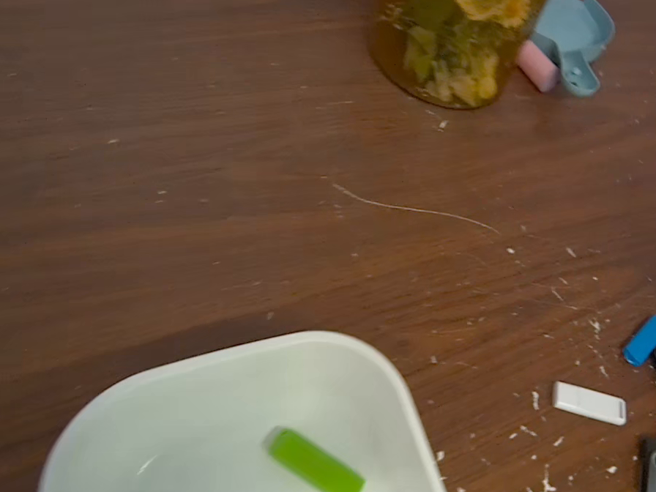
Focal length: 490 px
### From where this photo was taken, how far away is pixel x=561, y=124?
18.8 inches

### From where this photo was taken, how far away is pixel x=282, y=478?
11.5 inches

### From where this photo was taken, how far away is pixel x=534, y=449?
12.2 inches

